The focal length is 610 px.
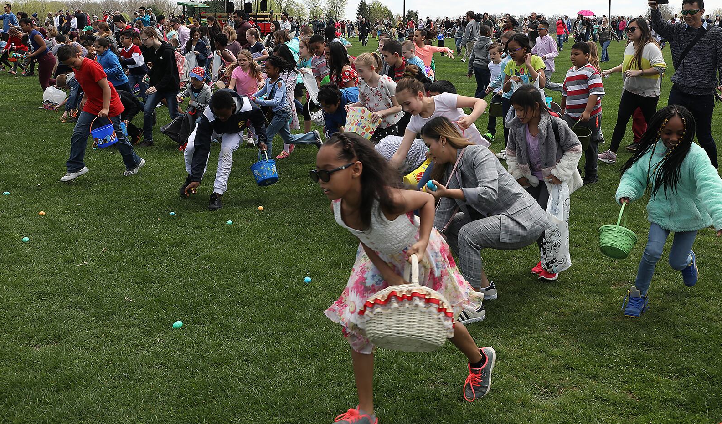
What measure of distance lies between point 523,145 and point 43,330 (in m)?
4.19

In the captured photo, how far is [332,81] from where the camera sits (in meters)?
8.73

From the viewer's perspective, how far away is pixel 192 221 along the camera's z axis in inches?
291

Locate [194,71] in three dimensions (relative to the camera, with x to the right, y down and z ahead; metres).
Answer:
(-2.67, -2.26, 9.90)

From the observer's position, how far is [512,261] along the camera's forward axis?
602 centimetres

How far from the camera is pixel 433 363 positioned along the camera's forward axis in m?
4.22

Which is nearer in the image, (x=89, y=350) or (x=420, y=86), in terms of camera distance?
(x=89, y=350)

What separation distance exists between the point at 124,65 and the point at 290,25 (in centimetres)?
2261

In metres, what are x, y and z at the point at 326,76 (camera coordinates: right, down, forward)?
(-0.56, -2.20, 9.98)

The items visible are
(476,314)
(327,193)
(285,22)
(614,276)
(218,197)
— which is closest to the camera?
(327,193)

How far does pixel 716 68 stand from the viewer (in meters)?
7.22

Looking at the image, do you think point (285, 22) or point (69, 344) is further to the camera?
point (285, 22)

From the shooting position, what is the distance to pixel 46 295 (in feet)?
17.6

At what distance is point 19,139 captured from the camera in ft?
38.3

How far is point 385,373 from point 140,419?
1.55 m

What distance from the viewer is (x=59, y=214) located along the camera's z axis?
7601 millimetres

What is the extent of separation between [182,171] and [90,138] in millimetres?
3165

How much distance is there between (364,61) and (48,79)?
1127 cm

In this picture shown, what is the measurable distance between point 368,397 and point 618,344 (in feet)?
6.69

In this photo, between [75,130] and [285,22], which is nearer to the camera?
[75,130]

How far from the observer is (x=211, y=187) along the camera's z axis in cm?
872

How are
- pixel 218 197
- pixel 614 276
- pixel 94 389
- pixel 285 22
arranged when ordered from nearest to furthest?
pixel 94 389 < pixel 614 276 < pixel 218 197 < pixel 285 22

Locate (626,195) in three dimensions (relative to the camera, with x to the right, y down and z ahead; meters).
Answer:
(1.98, -0.13, 4.58)
